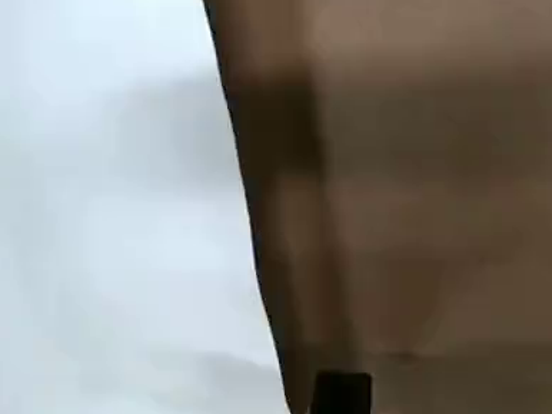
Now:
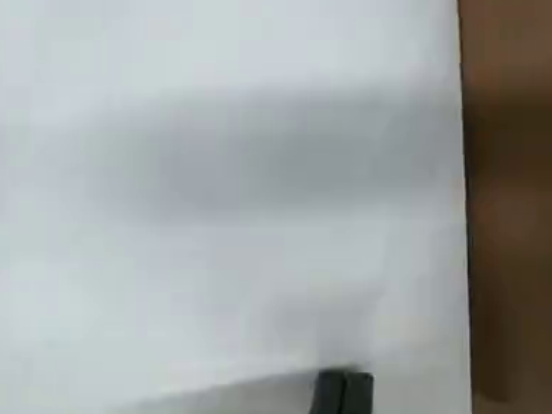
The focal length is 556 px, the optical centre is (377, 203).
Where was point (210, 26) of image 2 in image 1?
out of view
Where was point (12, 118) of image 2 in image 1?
out of view
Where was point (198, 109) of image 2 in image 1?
out of view
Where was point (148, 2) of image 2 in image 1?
out of view
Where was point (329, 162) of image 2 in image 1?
out of view
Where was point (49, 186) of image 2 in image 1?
out of view
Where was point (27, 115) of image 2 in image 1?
out of view
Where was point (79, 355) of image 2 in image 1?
out of view
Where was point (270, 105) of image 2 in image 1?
out of view
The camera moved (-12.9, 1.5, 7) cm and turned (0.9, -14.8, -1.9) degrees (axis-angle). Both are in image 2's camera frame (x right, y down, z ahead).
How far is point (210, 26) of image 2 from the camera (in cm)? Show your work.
Same point in image 1: out of view, so can't triangulate
Estimated depth ≈ 14.7 cm
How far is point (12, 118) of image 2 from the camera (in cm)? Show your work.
Same point in image 1: out of view, so can't triangulate
Estimated depth ≈ 13.9 cm
